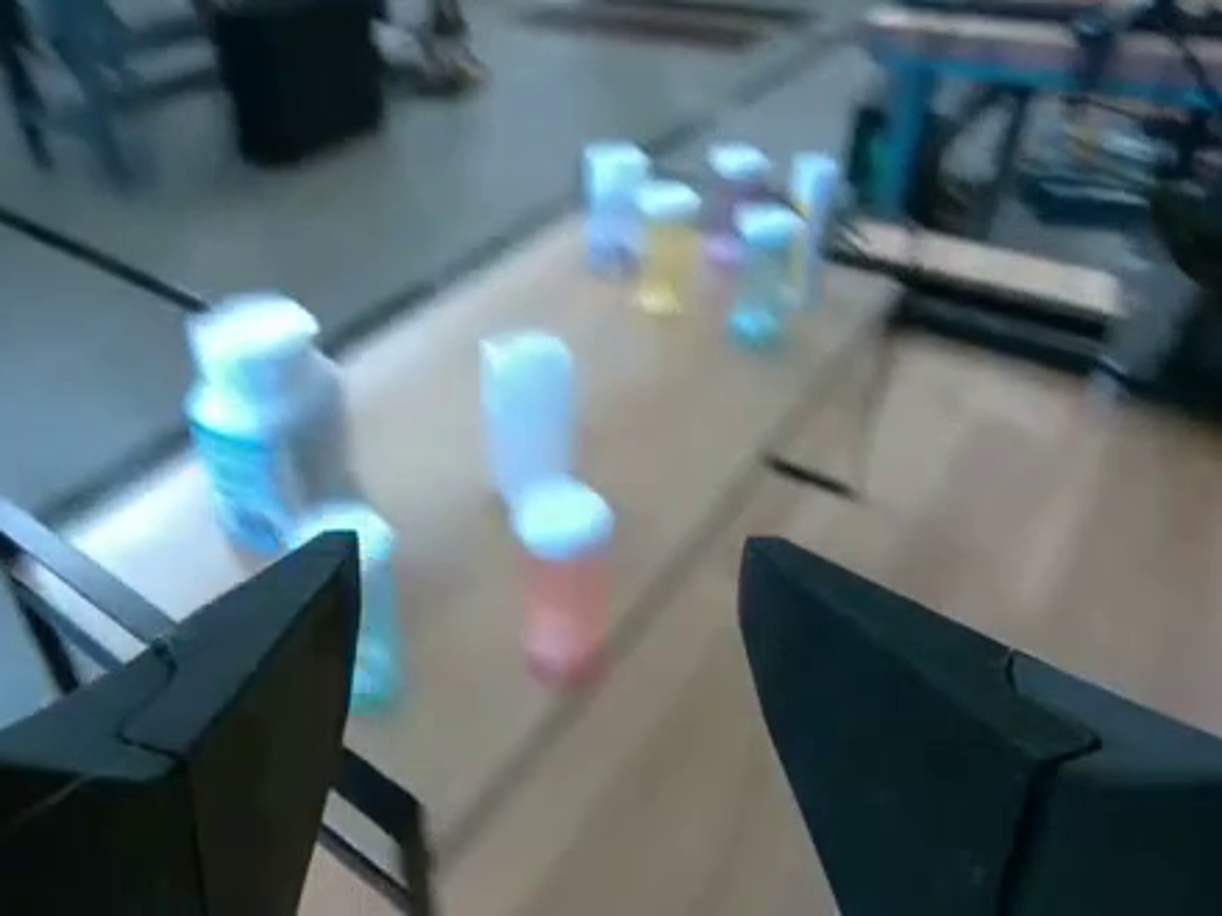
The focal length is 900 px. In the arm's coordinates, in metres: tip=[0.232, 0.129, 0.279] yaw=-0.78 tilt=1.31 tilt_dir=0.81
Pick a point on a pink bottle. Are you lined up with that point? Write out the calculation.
Pink bottle: pixel (563, 516)
Going straight down, the gripper lands: below the picture
Offset right in the picture ≈ 0.008 m
Offset up in the picture ≈ 0.113 m
Picture right, in the arm's axes = (cos(yaw), sin(yaw)) = (cos(-0.78), sin(-0.78)) = (0.711, -0.703)
Picture up, in the arm's axes = (-sin(yaw), cos(yaw)) = (0.703, 0.711)
Move = offset right × picture right + offset up × picture up = 0.008 × (0.711, -0.703) + 0.113 × (0.703, 0.711) = (0.085, 0.075) m
New position = tip + move = (0.232, 0.129) + (0.085, 0.075) = (0.317, 0.204) m
Distance to move = √(0.085² + 0.075²) = 0.113 m
Lined up (within 0.02 m)? 0.113 ≥ 0.02, so no
